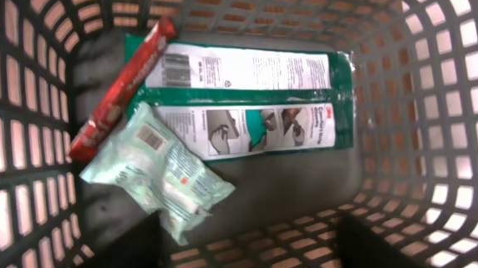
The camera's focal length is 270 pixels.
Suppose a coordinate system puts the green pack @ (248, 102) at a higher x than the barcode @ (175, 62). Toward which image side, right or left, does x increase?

right

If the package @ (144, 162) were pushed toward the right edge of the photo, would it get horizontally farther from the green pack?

no

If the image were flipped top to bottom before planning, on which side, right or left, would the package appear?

left

